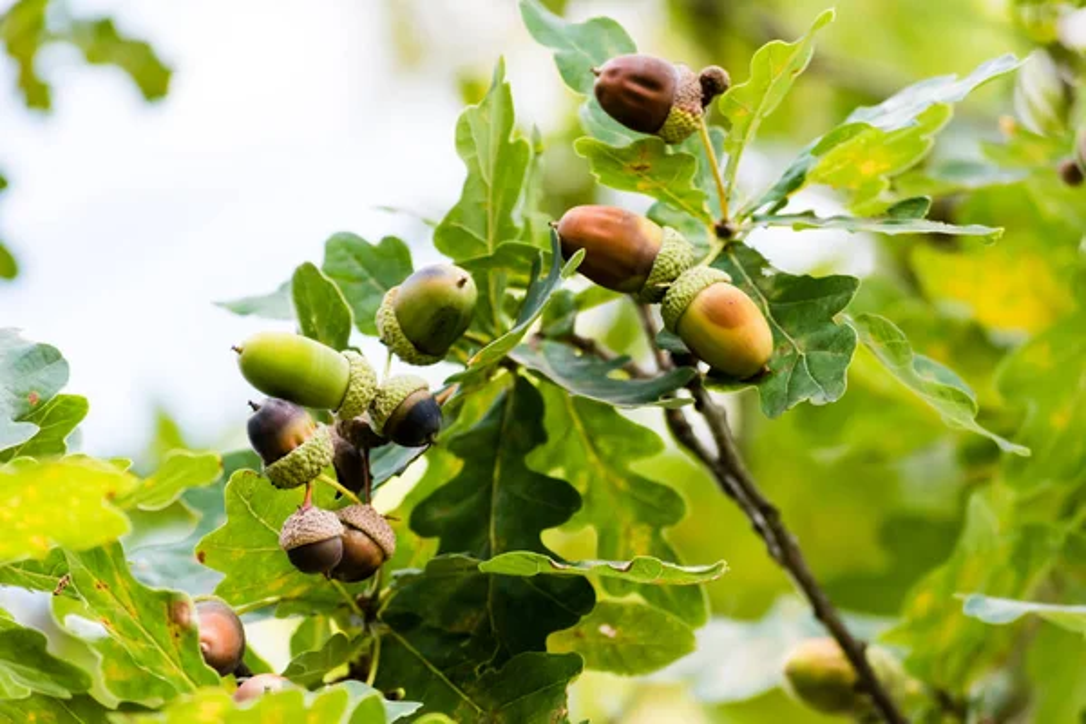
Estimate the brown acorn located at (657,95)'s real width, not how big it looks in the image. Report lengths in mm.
Roughly 16 mm
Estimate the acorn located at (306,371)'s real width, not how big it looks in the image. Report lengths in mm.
Roughly 13 mm
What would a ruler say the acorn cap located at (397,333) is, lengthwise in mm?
Roughly 16 mm
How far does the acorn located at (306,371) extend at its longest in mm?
Roughly 30 mm
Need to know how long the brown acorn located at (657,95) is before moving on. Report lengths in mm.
Roughly 28 mm
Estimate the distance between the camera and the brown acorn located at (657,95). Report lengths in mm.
Roughly 441 mm
